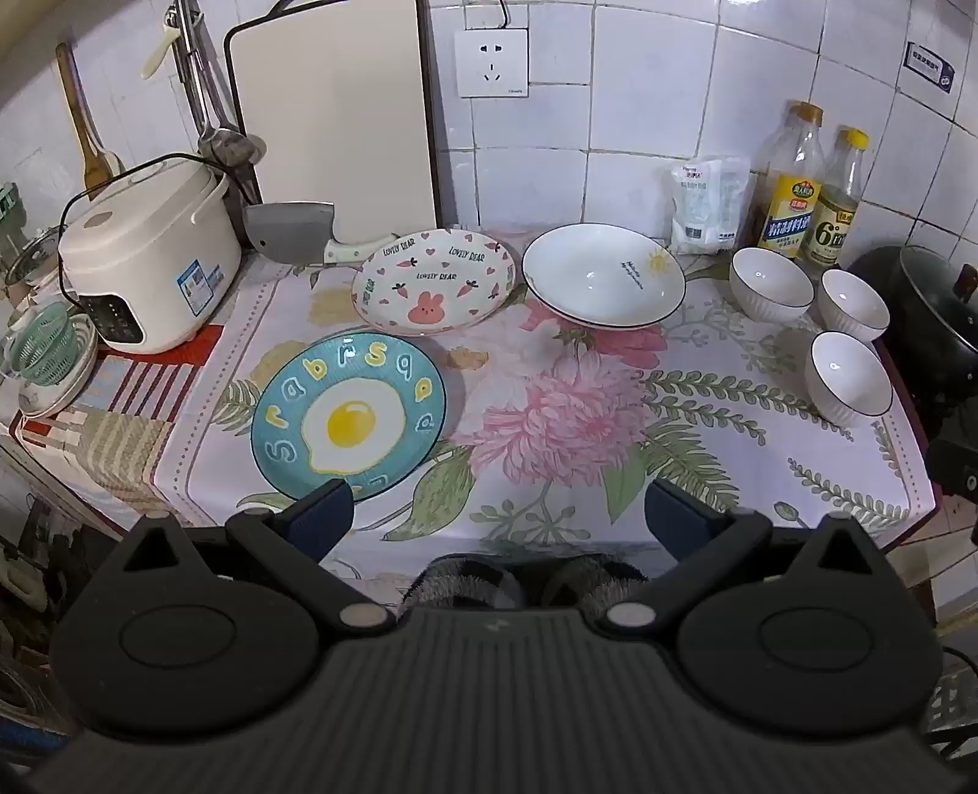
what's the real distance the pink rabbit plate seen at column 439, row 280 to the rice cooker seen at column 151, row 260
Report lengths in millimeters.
approx. 381 mm
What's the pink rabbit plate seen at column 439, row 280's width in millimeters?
approx. 204 mm
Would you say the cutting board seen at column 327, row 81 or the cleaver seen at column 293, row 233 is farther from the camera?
the cleaver
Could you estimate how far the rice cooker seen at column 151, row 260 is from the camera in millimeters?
approx. 428 mm
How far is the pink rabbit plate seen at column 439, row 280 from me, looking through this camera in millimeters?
approx. 580 mm
